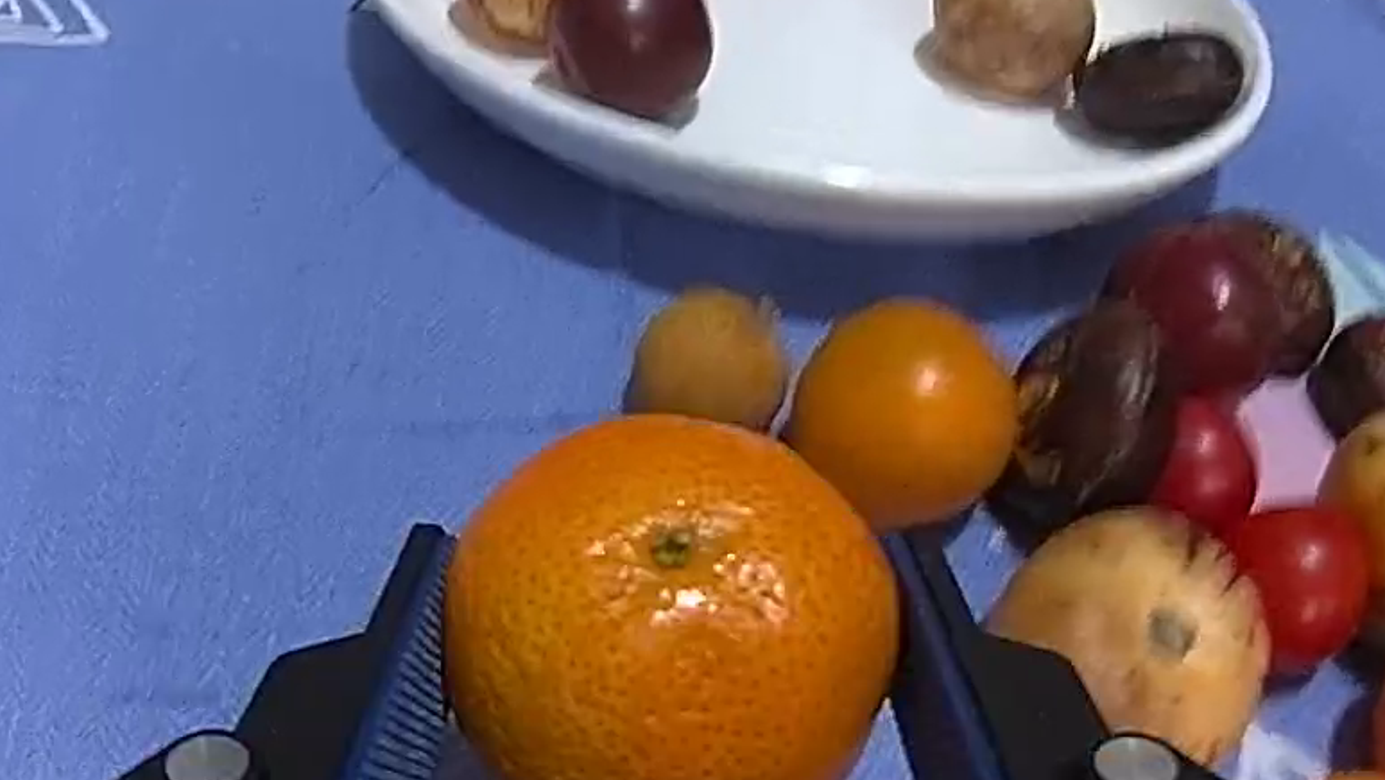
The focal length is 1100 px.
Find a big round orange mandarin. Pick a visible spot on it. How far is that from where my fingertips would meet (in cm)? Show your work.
Where the fingertips would meet: pixel (665, 570), depth ~ 13.1 cm
Big round orange mandarin: pixel (669, 619), depth ~ 9.4 cm
Ahead = object depth - fingertip depth = 9.4 - 13.1 = -3.7 cm
Right of the fingertips ~ 0.0 cm
Down from the fingertips ~ -0.5 cm
Straight-line distance = sqrt(ahead**2 + right**2 + down**2) = sqrt((-3.7)**2 + 0.0**2 + (-0.5)**2) = 3.7 cm
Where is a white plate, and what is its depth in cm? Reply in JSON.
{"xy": [819, 126], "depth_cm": 26.9}
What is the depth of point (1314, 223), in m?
0.28
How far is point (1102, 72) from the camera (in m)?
0.26
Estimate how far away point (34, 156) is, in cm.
24.7
